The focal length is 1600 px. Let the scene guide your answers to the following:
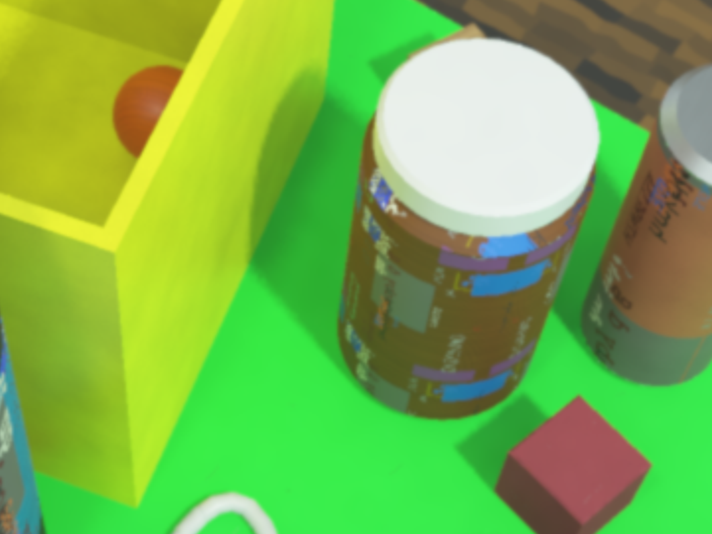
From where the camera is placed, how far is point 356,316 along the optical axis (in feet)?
1.86

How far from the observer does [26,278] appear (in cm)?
45.5

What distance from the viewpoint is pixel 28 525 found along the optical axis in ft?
1.63

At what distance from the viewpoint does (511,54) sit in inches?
20.30

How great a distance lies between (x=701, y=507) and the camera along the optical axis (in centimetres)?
58.8

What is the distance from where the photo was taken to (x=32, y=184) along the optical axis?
0.64 metres

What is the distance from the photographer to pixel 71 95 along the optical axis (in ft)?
2.17

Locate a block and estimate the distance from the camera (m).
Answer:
(570, 477), 0.551 m

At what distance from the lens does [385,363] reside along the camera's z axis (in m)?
0.57

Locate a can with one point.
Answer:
(701,219)

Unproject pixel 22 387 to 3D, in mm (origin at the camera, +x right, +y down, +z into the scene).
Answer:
(-109, 39, 517)

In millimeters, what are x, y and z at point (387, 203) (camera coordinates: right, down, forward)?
(10, -20, 503)
